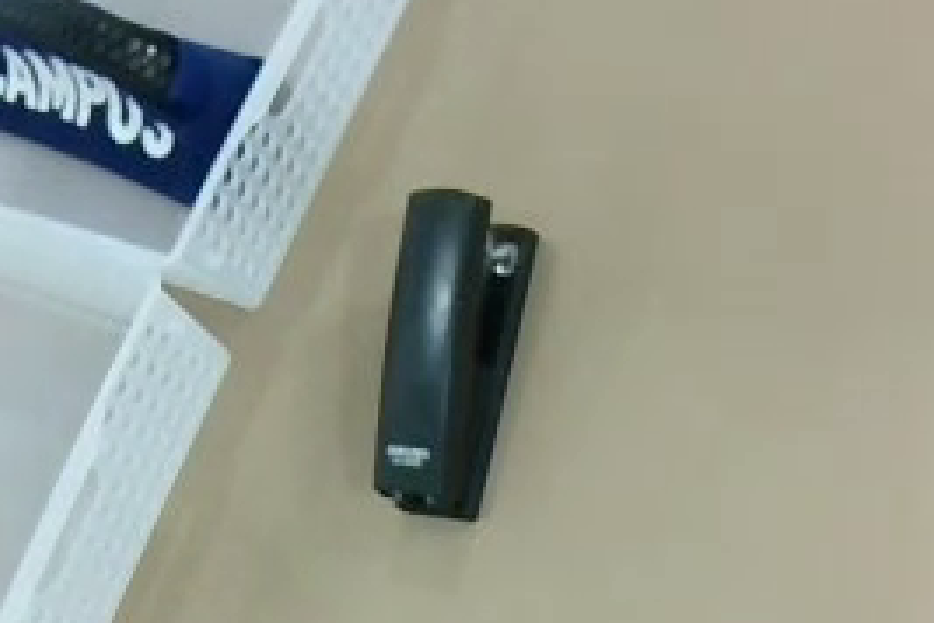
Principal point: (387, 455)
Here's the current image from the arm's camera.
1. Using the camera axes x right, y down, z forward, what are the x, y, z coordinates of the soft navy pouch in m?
(-0.104, -0.152, 0.525)
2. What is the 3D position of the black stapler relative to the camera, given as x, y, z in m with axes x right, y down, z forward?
(0.029, -0.065, 0.449)
